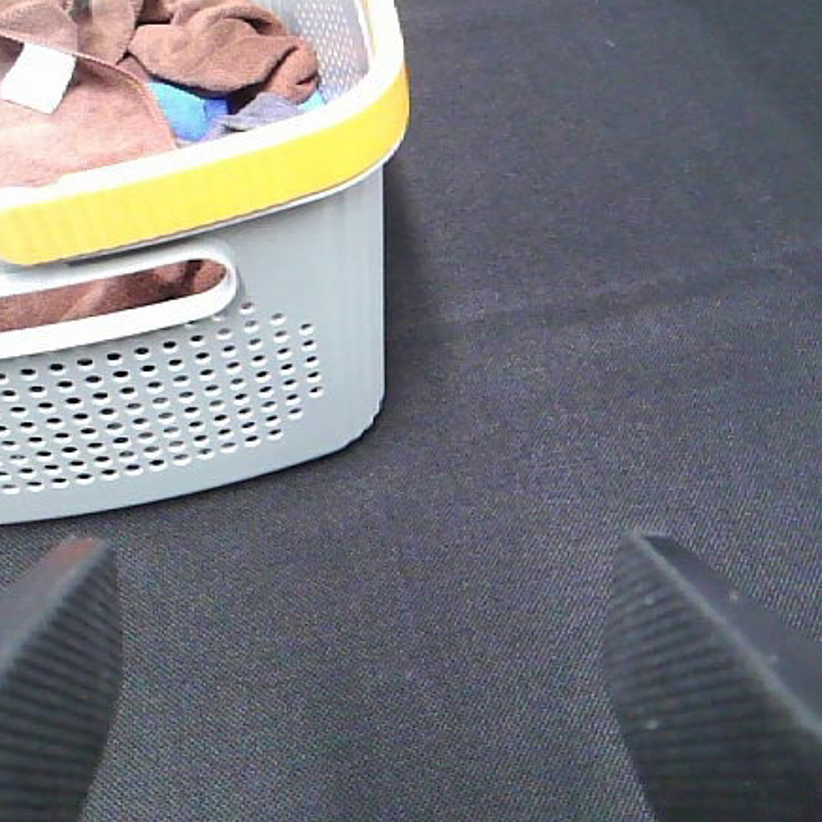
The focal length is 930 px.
Is the basket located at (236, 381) on the left or right of the gripper as seen in the photo?
left
What's the approach-axis offset to the basket from the fingertips?
roughly 24.4 centimeters
